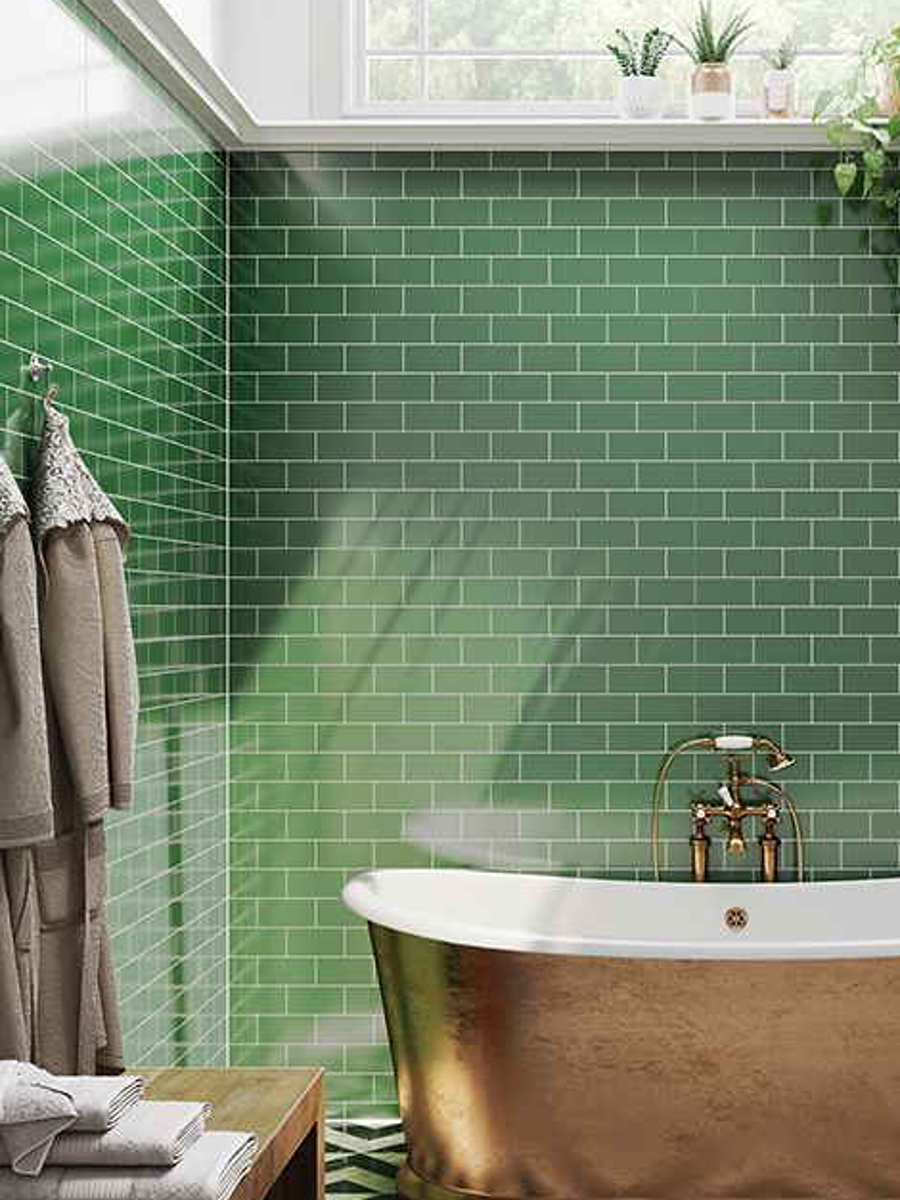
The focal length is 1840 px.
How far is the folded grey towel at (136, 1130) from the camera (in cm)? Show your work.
Opposite edges: (62, 1134), (202, 1133)
Real size: about 20.1 cm
Size in the image = sqrt((202 - 62)^2 + (1134 - 1133)^2) = 140 px
Distance from the camera = focal length * real size / size in the image = 1840 * 20.1 / 140 = 264.2 cm
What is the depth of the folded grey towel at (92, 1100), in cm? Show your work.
Opposite edges: (54, 1086), (143, 1083)
Real size: about 13.0 cm
Size in the image = sqrt((143 - 54)^2 + (1086 - 1083)^2) = 89 px
Distance from the camera = focal length * real size / size in the image = 1840 * 13.0 / 89 = 268.8 cm
